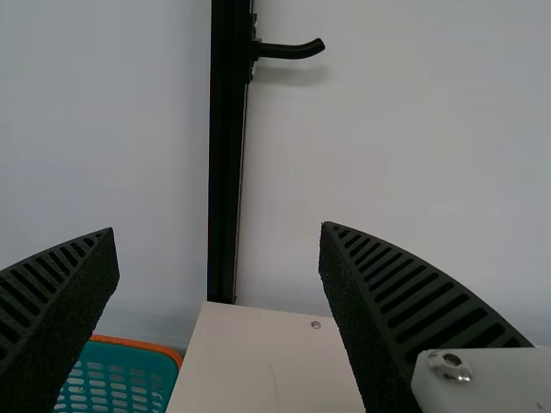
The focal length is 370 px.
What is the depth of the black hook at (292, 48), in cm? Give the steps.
Actual size ~ 7.8 cm
Endpoints: (254, 50), (325, 48)
Size in the image = sqrt((325 - 254)**2 + (50 - 48)**2) = 71 px
Depth = focal length * actual size / size in the image = 370 * 7.8 / 71 = 40.6 cm
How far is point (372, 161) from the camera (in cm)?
49.1
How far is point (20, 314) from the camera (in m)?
0.083
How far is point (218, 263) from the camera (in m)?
0.535
